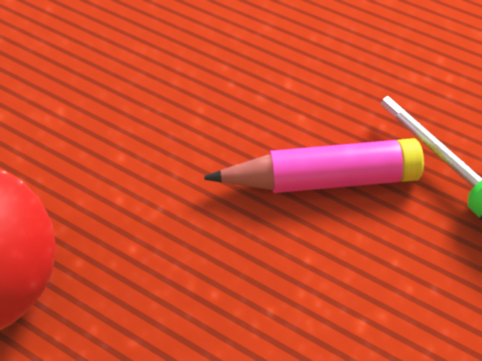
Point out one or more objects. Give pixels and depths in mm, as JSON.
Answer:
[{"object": "marker", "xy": [328, 167], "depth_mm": 260}]

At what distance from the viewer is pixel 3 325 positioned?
220 mm

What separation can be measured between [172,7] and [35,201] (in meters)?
0.15

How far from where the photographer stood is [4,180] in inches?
8.71

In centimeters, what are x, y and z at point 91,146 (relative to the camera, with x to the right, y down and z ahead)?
(-6.8, -1.6, 28.7)

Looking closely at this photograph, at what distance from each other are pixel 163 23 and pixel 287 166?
0.12 m

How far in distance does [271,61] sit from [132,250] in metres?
0.12

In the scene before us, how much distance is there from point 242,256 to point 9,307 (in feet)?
0.30

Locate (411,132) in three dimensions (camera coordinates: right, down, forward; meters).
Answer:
(0.075, -0.021, 0.278)

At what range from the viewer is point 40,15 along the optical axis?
33.2 centimetres

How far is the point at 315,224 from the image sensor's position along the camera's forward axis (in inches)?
10.43

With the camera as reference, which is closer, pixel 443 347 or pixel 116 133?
pixel 443 347

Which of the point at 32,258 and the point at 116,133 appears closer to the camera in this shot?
the point at 32,258

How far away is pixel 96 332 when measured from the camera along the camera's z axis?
0.792 ft

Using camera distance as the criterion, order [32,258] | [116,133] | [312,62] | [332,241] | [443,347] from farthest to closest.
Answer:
[312,62] → [116,133] → [332,241] → [443,347] → [32,258]

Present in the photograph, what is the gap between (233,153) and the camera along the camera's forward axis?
0.933ft

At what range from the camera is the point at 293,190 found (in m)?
0.27

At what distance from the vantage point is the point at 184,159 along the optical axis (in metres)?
0.28
